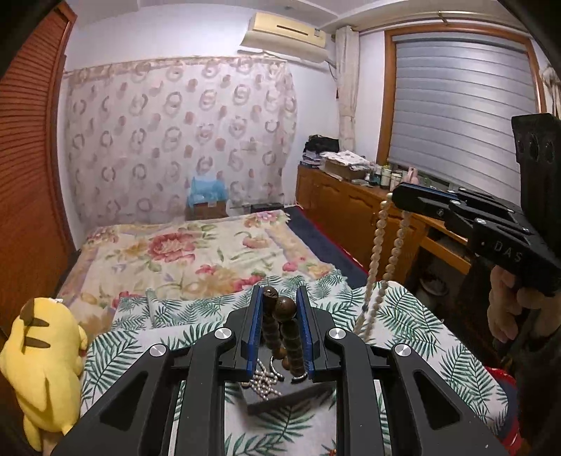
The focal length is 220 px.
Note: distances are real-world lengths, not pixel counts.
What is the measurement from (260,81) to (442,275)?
2334 millimetres

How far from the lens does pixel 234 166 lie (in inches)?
78.24

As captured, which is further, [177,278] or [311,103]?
[311,103]

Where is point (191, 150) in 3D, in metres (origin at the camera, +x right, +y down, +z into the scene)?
(-0.811, -0.808, 1.738)

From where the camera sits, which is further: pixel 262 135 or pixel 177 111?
pixel 262 135

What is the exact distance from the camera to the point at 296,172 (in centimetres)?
231.2

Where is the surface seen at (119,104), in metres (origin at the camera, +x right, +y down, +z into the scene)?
(-1.386, -1.159, 1.193)

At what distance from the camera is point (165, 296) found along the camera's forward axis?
73.0cm

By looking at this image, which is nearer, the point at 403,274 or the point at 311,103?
the point at 403,274

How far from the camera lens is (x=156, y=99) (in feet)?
4.430

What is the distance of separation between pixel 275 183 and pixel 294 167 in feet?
0.953

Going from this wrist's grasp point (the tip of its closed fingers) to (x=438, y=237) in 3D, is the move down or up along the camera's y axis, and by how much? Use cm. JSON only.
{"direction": "up", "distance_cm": 4.4}

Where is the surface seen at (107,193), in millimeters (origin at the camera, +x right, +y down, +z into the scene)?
(-1596, -415, 1488)

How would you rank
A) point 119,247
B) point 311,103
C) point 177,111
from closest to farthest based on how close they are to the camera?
point 119,247
point 177,111
point 311,103

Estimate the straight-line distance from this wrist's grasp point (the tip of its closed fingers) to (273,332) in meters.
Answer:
0.027

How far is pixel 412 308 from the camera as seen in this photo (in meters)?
0.399

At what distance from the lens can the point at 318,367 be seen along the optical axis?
0.221 feet

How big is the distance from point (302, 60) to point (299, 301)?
8.238 ft

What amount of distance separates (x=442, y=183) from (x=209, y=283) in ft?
5.909

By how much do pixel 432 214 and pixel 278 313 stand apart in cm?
12.2

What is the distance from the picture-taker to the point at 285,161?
2161mm

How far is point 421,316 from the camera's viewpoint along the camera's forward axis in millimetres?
377

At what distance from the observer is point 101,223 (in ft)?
5.127

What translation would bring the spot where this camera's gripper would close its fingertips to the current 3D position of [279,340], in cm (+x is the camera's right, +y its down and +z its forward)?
(0.0, 3.6, 0.7)

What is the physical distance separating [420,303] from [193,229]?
119.5 centimetres

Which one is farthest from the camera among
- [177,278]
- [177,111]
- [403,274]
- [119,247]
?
[177,111]

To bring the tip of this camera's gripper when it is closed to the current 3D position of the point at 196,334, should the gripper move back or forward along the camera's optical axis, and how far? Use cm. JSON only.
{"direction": "forward", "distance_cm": 18.6}
